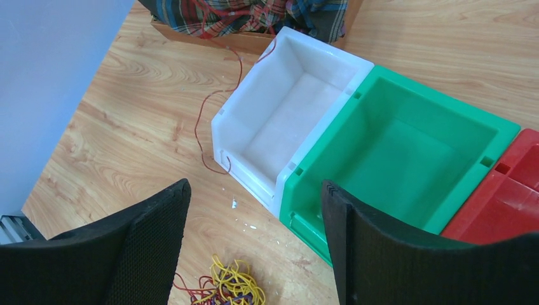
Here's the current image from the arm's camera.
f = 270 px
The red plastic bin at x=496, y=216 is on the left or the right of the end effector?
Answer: I'd say right.
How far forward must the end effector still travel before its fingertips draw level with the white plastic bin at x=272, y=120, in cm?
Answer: About 19 cm along the axis.
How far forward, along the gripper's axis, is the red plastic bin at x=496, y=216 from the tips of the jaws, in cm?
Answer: That'd be 3 cm.
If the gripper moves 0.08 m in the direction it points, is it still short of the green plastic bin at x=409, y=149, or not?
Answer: Yes.
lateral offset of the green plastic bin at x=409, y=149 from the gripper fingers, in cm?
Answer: Roughly 16 cm to the right.
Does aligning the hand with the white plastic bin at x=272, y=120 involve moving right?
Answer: Yes.
